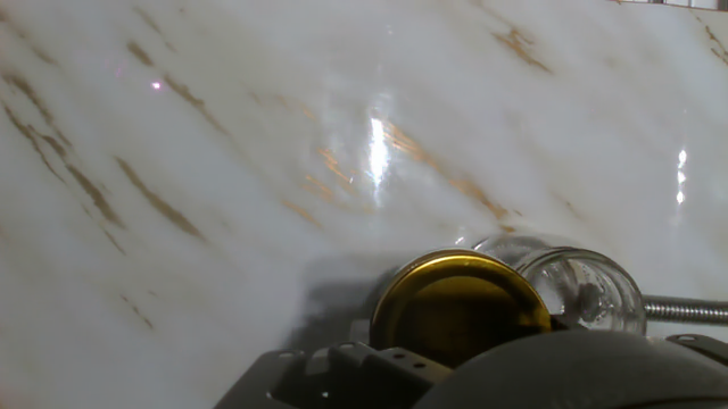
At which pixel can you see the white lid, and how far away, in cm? white lid not found
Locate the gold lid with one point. (460, 303)
